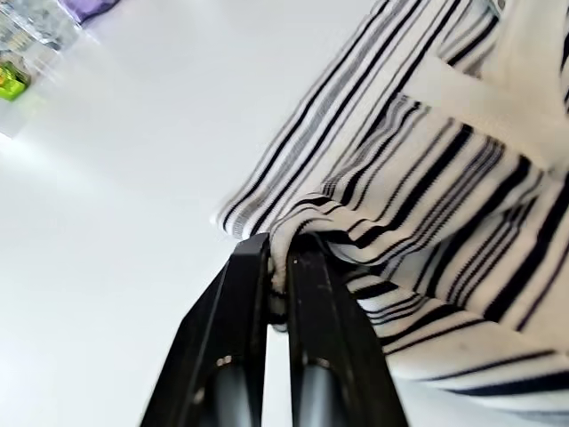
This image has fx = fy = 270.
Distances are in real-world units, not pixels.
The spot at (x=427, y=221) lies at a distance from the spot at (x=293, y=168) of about 0.072 meters.
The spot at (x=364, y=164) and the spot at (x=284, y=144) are 0.050 meters apart.
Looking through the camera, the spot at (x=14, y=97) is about 0.436 meters away.
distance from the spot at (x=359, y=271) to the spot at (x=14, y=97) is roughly 0.630 meters
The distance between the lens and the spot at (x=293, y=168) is 0.145 meters.
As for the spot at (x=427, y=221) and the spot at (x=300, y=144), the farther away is the spot at (x=300, y=144).
